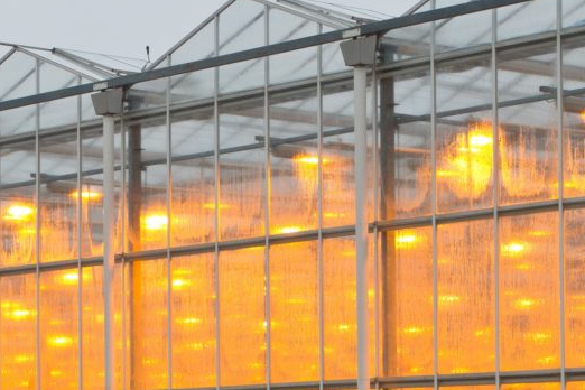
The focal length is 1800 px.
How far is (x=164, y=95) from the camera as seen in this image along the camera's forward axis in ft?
132

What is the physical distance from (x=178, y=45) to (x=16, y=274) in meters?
7.08

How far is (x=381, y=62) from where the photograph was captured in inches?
1431

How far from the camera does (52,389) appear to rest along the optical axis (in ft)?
137

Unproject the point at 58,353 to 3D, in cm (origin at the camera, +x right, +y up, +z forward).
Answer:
(-543, -369, 4184)

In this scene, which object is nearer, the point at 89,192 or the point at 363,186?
the point at 363,186

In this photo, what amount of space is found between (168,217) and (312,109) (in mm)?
4467

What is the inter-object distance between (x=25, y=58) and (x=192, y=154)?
624 centimetres

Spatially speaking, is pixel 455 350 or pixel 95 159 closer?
pixel 455 350

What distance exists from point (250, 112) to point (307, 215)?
2862mm

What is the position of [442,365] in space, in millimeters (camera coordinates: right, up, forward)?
(2902, -3313, 34843)

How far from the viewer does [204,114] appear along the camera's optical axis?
130ft

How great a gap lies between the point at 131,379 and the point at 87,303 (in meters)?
2.26

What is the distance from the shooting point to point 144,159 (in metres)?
40.7

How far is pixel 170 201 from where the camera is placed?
3989 cm

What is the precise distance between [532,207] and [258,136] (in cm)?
735

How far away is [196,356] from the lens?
39067mm

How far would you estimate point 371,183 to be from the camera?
36.3 metres

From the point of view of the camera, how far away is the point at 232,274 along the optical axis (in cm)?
3851

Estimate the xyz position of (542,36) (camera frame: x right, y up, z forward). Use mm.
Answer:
(4682, 2962, 33793)
